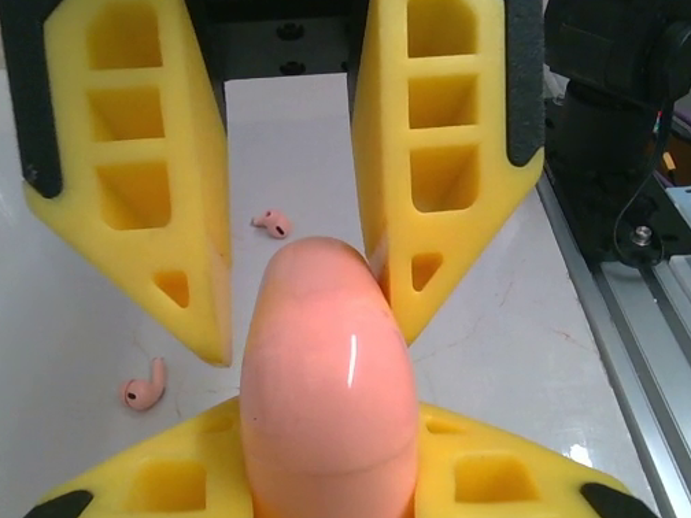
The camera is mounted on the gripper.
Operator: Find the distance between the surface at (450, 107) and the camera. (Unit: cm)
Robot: 8.8 cm
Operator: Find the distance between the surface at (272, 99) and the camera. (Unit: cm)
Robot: 52.9 cm
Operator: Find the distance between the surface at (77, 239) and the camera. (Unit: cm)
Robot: 7.8 cm
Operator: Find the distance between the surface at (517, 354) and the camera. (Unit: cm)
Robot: 30.0 cm
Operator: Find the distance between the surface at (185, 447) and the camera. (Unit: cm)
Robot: 7.1 cm
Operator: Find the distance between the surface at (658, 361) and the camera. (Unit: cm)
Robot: 29.2 cm
